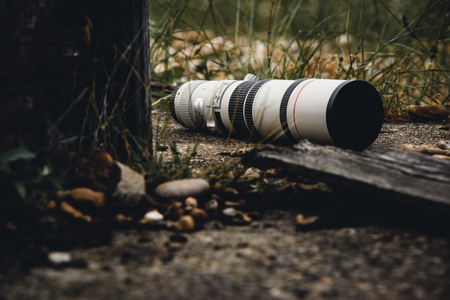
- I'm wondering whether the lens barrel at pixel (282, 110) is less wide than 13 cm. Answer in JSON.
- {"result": true}
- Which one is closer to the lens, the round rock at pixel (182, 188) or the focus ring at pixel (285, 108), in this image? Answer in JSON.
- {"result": "round rock"}
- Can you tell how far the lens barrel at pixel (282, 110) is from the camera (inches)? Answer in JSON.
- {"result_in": 37.7}
